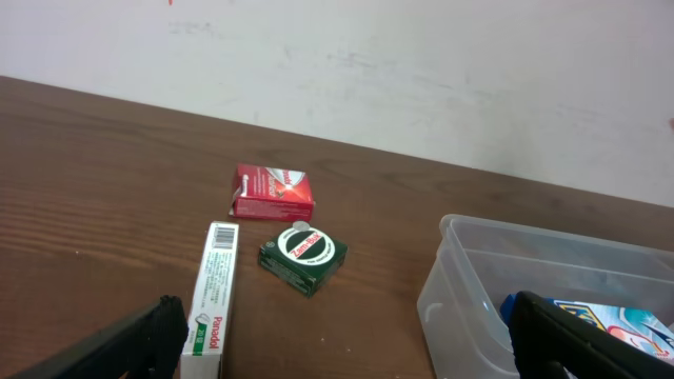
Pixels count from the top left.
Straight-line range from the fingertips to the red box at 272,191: 0.301 metres.
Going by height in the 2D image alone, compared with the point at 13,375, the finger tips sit higher.
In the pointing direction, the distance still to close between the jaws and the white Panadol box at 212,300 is 0.100 metres.
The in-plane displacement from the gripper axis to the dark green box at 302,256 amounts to 0.034 metres left and 0.123 metres down.
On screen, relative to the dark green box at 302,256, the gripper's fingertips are lower.
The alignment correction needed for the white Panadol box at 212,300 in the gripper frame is 0.084 metres left and 0.092 metres down.
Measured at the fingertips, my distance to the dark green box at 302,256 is 0.228 metres.
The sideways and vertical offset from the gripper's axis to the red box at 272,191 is 0.076 metres left and 0.097 metres down.
